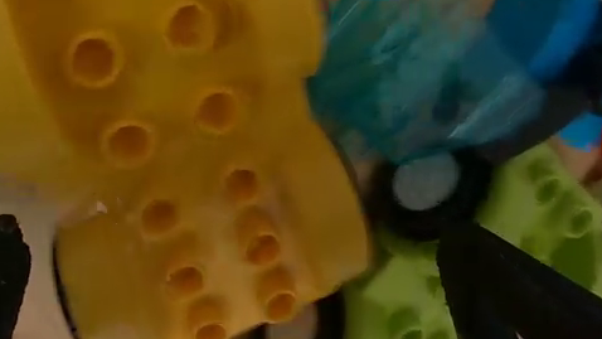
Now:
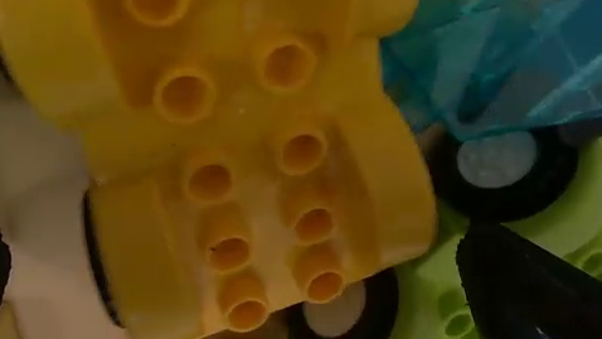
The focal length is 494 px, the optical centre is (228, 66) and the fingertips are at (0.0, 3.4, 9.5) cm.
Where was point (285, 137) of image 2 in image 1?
[224, 173]
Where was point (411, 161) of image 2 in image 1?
[342, 188]
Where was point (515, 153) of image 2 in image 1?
[440, 174]
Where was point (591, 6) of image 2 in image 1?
[483, 40]
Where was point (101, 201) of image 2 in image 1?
[64, 239]
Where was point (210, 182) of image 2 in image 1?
[159, 218]
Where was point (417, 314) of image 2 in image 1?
[364, 335]
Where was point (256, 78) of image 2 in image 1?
[191, 123]
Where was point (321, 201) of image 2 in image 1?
[266, 227]
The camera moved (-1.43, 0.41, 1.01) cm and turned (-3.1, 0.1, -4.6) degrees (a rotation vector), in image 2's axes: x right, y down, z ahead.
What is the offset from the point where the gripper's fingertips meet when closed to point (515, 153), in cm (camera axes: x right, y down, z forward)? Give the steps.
Match in image 1: (440, 174)
Lens distortion: small
Corrected for the turn = (440, 174) rotated by (3.1, -0.1, 4.6) degrees = (428, 163)
Disparity in x = 428 − 515 = -87 px
Pixels from centre = 428 − 228 = 200 px
Depth = (focal length × move right − pixels from centre × move ahead) ÷ disparity = (494 × (-1.43) − 200 × 1.01) ÷ (-87) = (-706.42 − 202) ÷ (-87) = -908.42 ÷ (-87) = 10.4 cm
Right of the camera = (x − centre x) × depth ÷ focal length = (515 − 228) × 10.4 ÷ 494 = 6.0 cm
Down from the camera = (y − centre y) × depth ÷ focal length = (153 − 66) × 10.4 ÷ 494 = 1.8 cm
From the fingertips = (right, down, depth) − fingertips = (6.0, 1.8, 10.4) − (0.0, 3.4, 9.5) = (6.0, -1.6, 0.9) cm
Between the fingers? no
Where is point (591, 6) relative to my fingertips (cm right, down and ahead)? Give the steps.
Match in image 1: (483, 40)
Lens distortion: small
Corrected for the turn = (483, 40) rotated by (3.1, -0.1, 4.6) degrees = (485, 34)
Disparity in x = 485 − 591 = -106 px
Pixels from centre = 485 − 228 = 257 px
Depth = (focal length × move right − pixels from centre × move ahead) ÷ disparity = (494 × (-1.43) − 257 × 1.01) ÷ (-106) = (-706.42 − 259.57) ÷ (-106) = -965.99 ÷ (-106) = 9.1 cm
Right of the camera = (x − centre x) × depth ÷ focal length = (591 − 228) × 9.1 ÷ 494 = 6.7 cm
Down from the camera = (y − centre y) × depth ÷ focal length = (6 − 66) × 9.1 ÷ 494 = -1.1 cm
From the fingertips = (right, down, depth) − fingertips = (6.7, -1.1, 9.1) − (0.0, 3.4, 9.5) = (6.7, -4.5, -0.4) cm
Between the fingers? no
